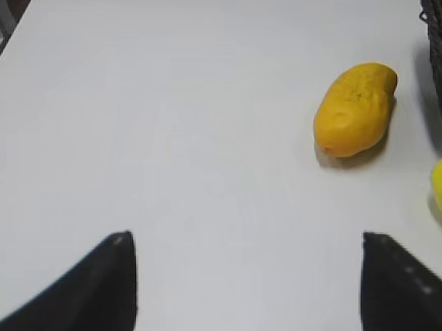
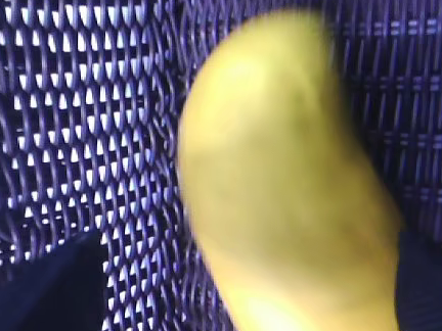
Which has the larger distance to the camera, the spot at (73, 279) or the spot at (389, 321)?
spot at (389, 321)
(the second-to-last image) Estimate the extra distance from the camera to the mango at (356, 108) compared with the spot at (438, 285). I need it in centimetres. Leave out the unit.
34.8
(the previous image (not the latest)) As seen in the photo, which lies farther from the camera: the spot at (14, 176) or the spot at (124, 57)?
spot at (124, 57)
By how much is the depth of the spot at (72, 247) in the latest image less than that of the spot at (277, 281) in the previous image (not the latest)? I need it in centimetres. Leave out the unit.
28.5
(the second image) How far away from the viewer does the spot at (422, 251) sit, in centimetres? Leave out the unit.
10.5
